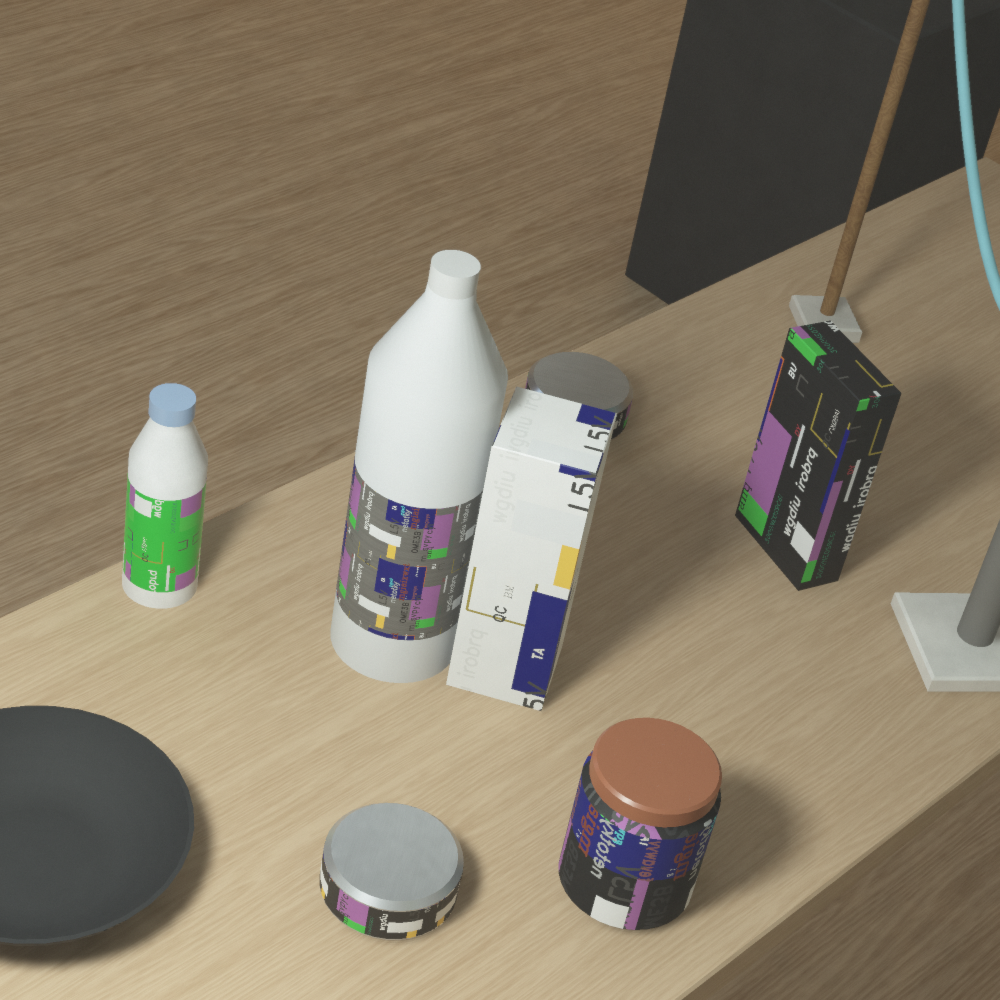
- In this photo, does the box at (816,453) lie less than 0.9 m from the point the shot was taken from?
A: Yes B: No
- B
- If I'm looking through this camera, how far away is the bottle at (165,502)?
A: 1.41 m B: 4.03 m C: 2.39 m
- A
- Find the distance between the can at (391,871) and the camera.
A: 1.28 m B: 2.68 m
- A
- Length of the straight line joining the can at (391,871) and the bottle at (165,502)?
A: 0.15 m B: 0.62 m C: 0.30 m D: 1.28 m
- C
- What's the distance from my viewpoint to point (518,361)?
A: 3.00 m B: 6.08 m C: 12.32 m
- A
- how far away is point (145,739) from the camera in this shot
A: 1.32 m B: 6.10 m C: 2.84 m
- A
